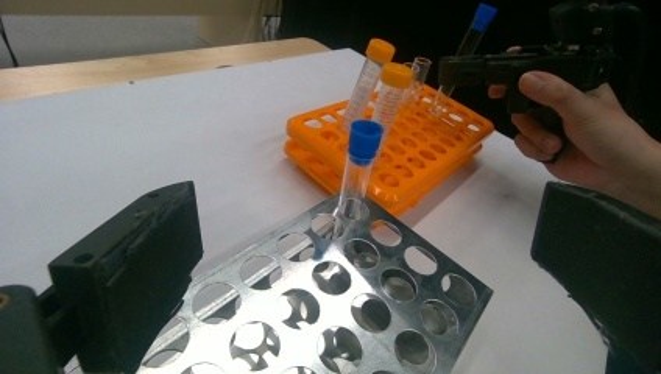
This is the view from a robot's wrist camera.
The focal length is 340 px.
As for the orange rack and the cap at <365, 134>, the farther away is the orange rack.
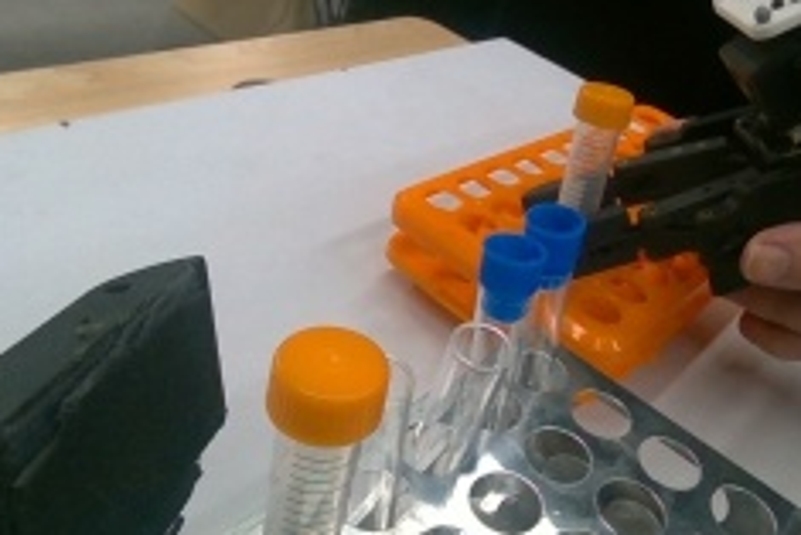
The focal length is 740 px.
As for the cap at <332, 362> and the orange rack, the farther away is the orange rack.
